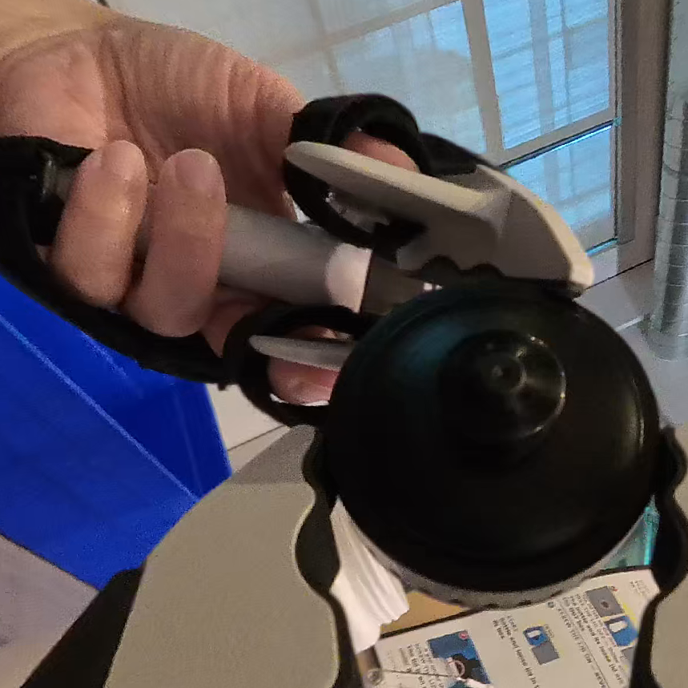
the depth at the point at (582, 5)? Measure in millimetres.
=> The camera is 3080 millimetres from the point at (582, 5).
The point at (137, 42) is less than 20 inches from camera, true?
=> Yes
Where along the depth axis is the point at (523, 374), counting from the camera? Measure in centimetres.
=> Roughly 10.8 centimetres from the viewpoint.
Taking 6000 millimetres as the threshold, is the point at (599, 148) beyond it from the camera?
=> No
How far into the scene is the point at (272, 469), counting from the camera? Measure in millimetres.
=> Around 115 millimetres.
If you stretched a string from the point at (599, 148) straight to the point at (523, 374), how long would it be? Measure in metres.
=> It's about 3.832 metres.
